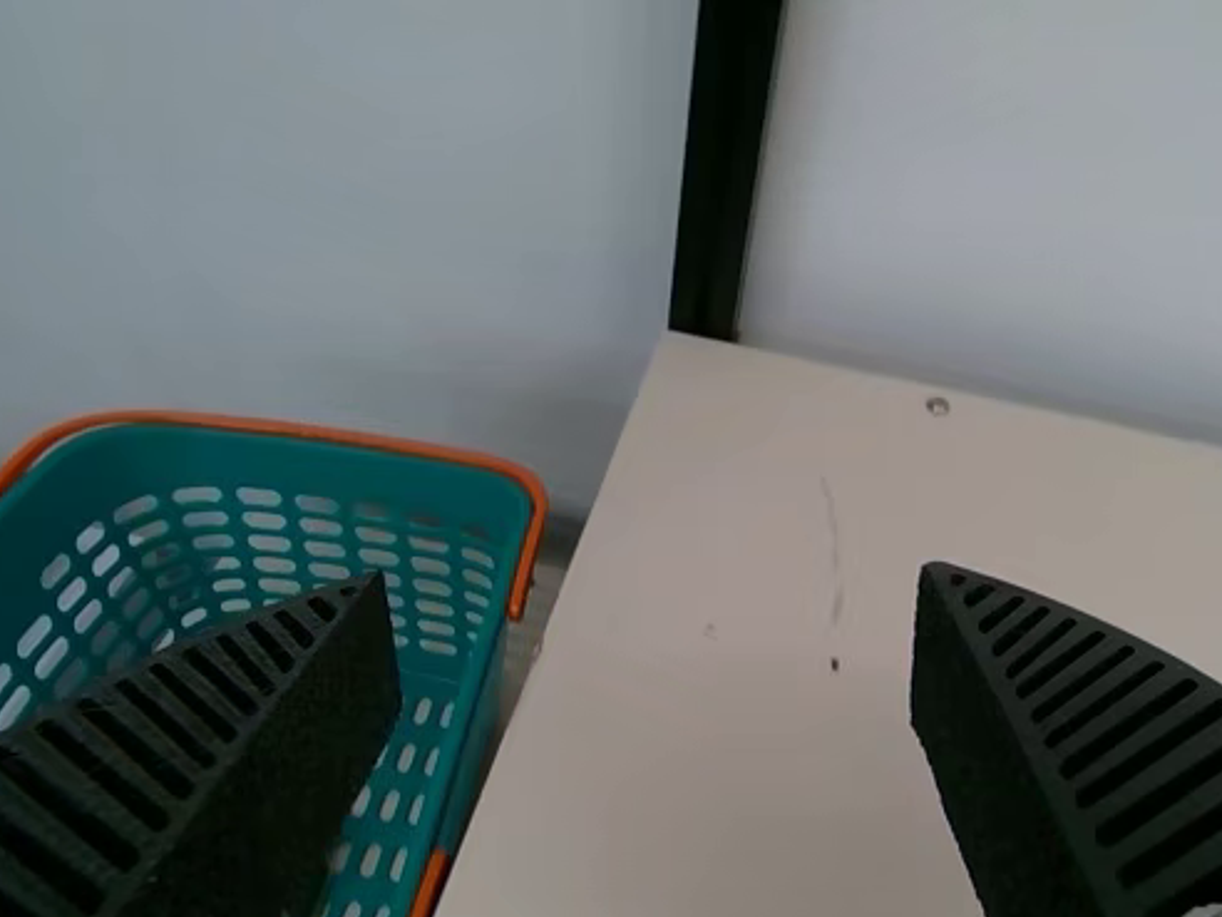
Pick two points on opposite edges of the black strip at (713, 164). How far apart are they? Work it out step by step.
True size ≈ 3.9 cm
Opposite edges: (685, 160), (759, 171)
Size in the image = √((759 - 685)² + (171 - 160)²) = 75 px
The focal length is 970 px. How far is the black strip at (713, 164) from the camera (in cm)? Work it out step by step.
Depth = focal length × true size / size in the image = 970 × 3.9 / 75 = 50.4 cm
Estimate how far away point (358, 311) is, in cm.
67.1
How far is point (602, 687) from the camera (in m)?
0.412
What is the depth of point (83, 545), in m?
0.529
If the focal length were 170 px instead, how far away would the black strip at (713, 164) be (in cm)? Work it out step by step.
Depth = focal length × true size / size in the image = 170 × 3.9 / 75 = 8.8 cm
